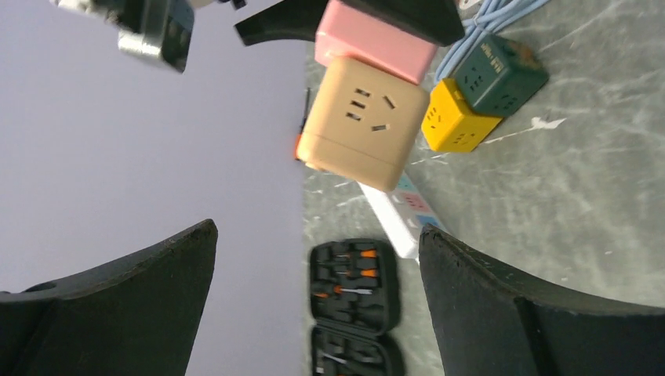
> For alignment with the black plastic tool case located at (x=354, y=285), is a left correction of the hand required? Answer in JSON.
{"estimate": false}
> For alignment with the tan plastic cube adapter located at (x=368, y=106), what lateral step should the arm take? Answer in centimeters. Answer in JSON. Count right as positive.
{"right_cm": 2.4}
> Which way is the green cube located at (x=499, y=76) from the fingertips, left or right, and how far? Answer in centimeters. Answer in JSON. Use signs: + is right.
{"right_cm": 16.2}
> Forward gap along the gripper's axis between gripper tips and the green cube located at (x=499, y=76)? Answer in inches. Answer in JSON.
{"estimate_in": 8.0}
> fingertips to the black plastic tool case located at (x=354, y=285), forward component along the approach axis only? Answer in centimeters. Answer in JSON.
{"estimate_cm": 15.3}
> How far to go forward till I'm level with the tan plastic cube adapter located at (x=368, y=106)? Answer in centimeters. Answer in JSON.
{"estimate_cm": 6.1}
